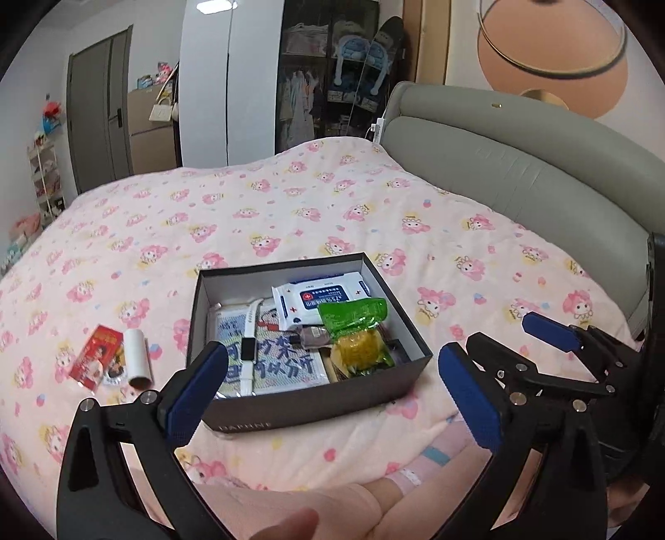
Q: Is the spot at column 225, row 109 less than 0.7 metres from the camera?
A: No.
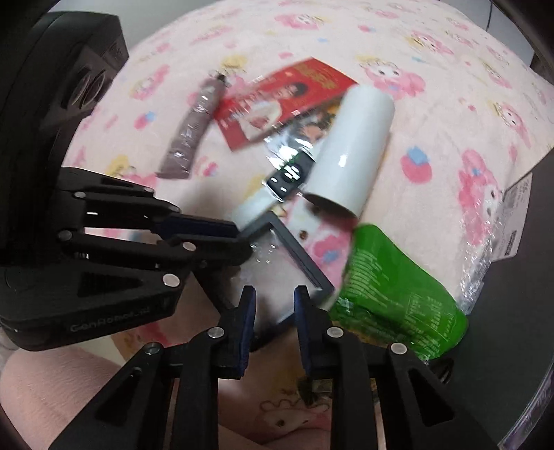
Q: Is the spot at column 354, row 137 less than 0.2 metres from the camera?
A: Yes.
